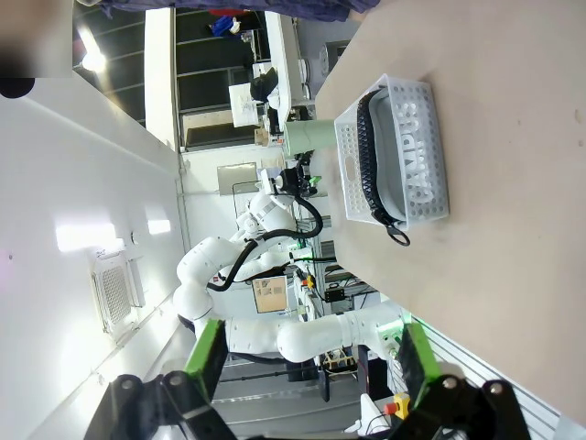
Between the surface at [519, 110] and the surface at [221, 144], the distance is 5.4 m.
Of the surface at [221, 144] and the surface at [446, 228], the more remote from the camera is the surface at [221, 144].
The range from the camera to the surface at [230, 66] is 4.9 m.
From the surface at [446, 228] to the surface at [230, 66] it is 5.3 m.
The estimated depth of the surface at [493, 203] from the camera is 0.4 m.
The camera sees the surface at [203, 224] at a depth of 5.5 m.
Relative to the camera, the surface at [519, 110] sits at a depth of 0.3 m.
